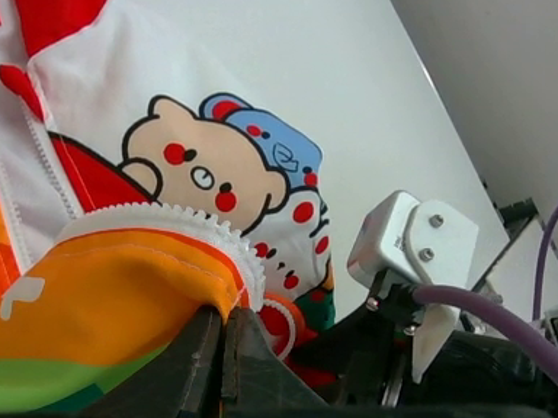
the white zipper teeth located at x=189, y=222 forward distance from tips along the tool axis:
2.2 cm
